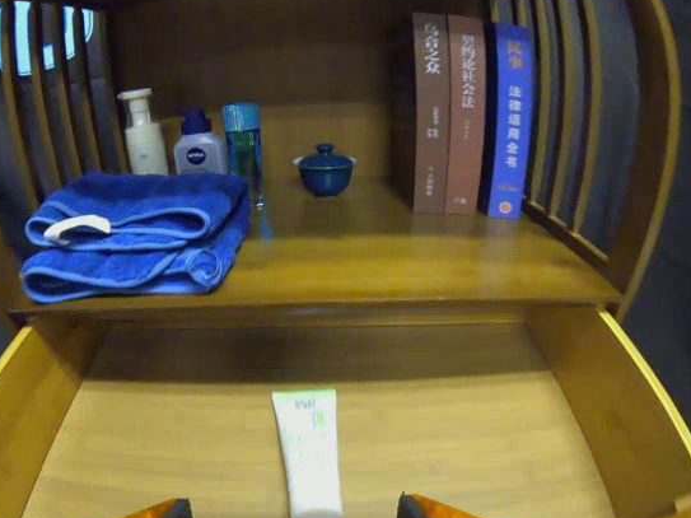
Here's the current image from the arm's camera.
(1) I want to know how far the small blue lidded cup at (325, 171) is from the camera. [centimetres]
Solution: 47.9
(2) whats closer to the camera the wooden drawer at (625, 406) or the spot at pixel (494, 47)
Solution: wooden drawer at (625, 406)
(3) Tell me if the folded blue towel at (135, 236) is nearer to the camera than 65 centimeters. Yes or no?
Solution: yes
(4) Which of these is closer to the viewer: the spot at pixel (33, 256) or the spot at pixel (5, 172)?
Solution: spot at pixel (33, 256)
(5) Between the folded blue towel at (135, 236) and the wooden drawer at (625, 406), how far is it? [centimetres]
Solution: 42.2
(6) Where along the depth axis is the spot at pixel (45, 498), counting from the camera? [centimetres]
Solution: 22.2
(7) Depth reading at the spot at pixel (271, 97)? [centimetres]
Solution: 54.9
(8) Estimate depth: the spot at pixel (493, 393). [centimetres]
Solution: 35.8
